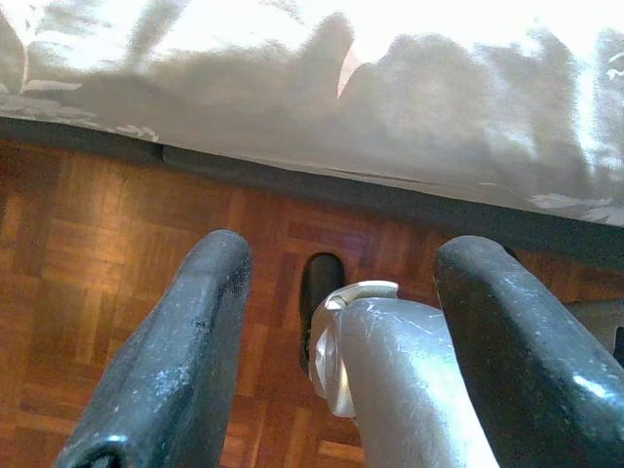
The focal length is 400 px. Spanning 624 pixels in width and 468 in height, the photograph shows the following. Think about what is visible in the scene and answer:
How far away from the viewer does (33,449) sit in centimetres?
72.1

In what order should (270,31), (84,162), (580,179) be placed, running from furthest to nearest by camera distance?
(84,162) > (580,179) > (270,31)

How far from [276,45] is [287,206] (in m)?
0.492

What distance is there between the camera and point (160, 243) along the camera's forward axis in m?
0.679

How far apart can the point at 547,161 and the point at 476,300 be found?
0.192m

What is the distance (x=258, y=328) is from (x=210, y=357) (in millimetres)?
667

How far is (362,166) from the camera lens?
0.866 ft

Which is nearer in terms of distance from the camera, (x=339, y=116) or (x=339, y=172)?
(x=339, y=116)

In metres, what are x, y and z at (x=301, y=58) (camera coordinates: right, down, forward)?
(-0.007, -0.086, 0.195)

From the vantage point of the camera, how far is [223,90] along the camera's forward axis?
8.56 inches

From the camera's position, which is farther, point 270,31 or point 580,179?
point 580,179

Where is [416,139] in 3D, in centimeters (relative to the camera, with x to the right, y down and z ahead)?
(5.9, -5.4, 23.1)

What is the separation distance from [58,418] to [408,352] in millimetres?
781

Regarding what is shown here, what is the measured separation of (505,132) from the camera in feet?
0.720

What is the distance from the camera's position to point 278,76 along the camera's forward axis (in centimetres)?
20.4

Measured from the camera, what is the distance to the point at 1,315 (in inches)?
27.16

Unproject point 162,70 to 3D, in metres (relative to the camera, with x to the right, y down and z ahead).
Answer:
(-0.081, -0.086, 0.209)

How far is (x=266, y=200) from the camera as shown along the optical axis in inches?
26.72

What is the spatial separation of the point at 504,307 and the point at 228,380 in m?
0.052

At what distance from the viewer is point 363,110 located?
216 millimetres

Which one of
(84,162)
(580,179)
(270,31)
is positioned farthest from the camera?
(84,162)

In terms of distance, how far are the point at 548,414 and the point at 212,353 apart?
0.170ft
